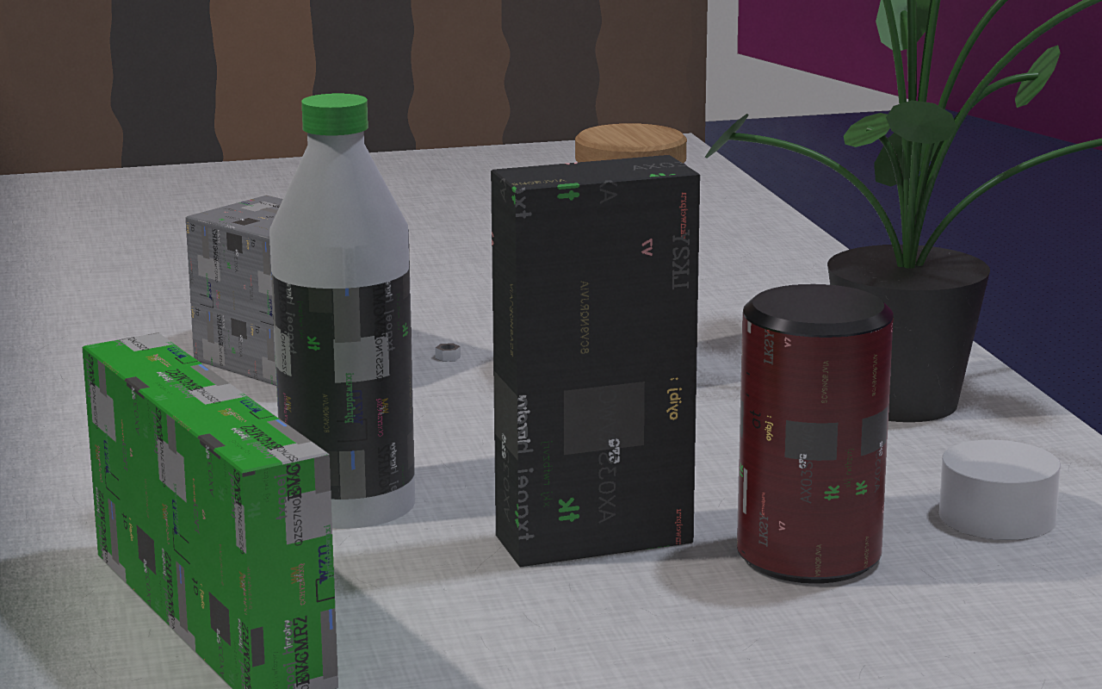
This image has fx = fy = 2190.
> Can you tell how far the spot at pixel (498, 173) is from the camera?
96.2 centimeters
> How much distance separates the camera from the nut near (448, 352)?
126.4 centimeters
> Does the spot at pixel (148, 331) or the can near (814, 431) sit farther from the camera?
The spot at pixel (148, 331)
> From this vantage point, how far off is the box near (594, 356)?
97.2 centimeters
